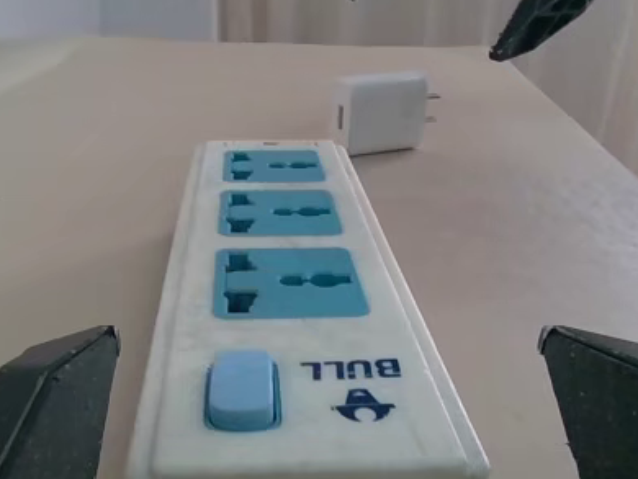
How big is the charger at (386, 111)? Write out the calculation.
Real size ~ 5.0 cm
Opposite edges: (333, 116), (426, 109)
Size in the image = sqrt((426 - 333)**2 + (116 - 109)**2) = 93 px
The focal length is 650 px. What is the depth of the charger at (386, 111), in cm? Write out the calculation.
Distance = focal length * real size / size in the image = 650 * 5.0 / 93 = 34.9 cm
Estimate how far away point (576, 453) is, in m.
0.09
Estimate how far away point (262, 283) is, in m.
0.15
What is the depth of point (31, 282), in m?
0.22
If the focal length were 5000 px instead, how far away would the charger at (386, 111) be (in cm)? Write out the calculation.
Distance = focal length * real size / size in the image = 5000 * 5.0 / 93 = 268.8 cm
